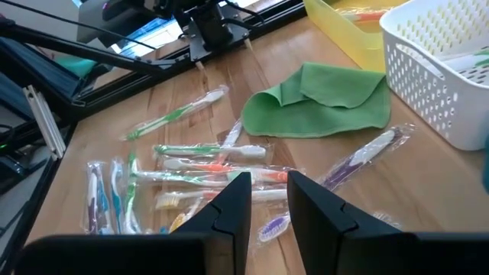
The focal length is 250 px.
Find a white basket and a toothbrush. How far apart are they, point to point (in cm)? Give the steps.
White basket: at (435, 29), depth ≈ 27.5 cm
Toothbrush: at (212, 95), depth ≈ 40.6 cm
Difference in the image plane ≈ 27.3 cm
Depth difference = 40.6 - 27.5 = 13.1 cm
Distance = √(difference in the image plane² + depth difference²) = √(27.3² + 13.1²) = 30.3 cm
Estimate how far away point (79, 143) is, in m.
0.48
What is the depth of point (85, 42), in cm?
73.4
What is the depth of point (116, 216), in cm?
31.3
